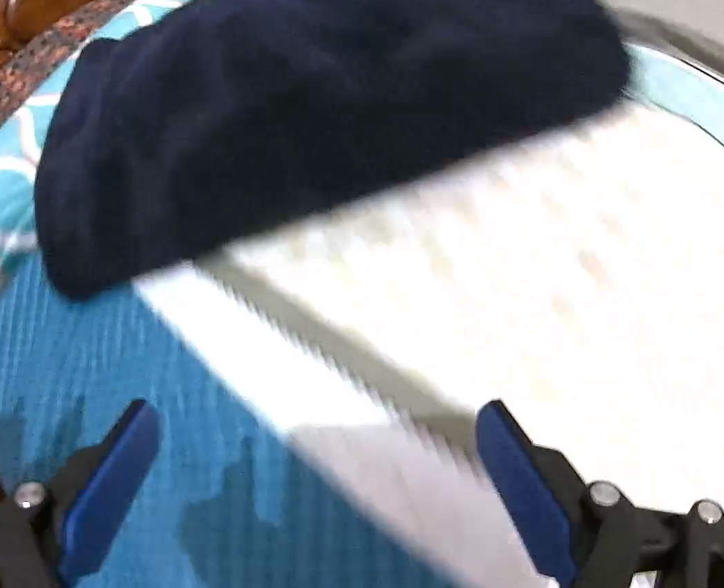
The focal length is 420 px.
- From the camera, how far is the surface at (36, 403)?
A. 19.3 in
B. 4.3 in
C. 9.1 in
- C. 9.1 in
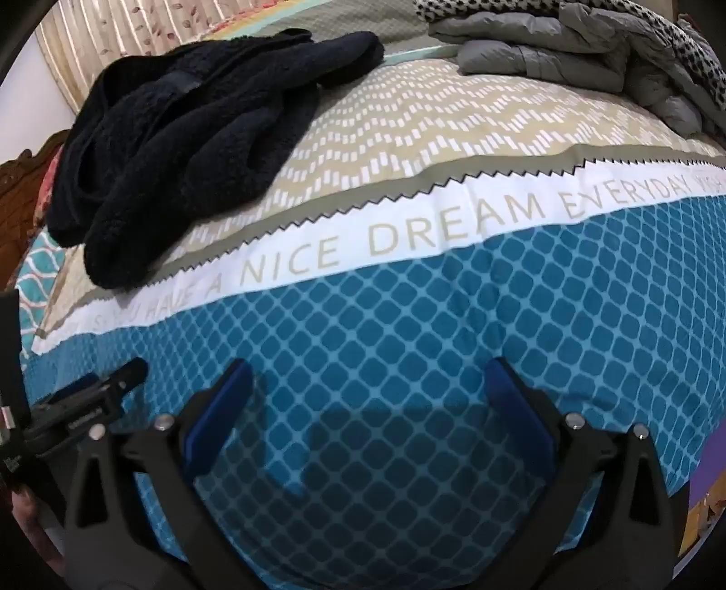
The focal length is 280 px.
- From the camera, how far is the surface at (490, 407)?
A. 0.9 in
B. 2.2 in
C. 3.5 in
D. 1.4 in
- C. 3.5 in
